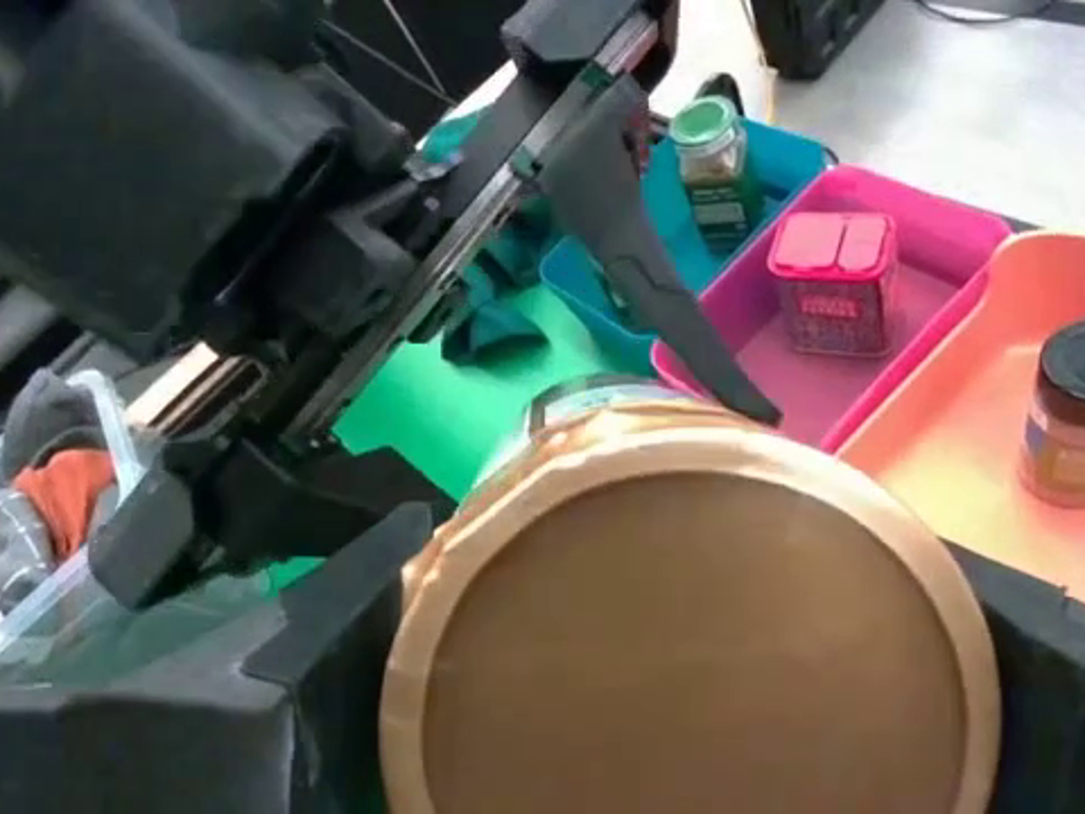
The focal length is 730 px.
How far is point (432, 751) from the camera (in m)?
0.083
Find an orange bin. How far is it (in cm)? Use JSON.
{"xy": [936, 442], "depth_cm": 41.7}
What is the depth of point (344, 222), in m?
0.145
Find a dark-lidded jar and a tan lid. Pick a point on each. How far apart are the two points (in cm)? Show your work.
Dark-lidded jar: at (706, 132), depth ≈ 47.4 cm
Tan lid: at (695, 634), depth ≈ 8.4 cm
Difference in the image plane ≈ 21.9 cm
Depth difference = 47.4 − 8.4 = 39.0 cm
Total distance = √(difference in the image plane² + depth difference²) = √(21.9² + 39.0²) = 44.7 cm
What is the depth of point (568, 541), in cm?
8.4
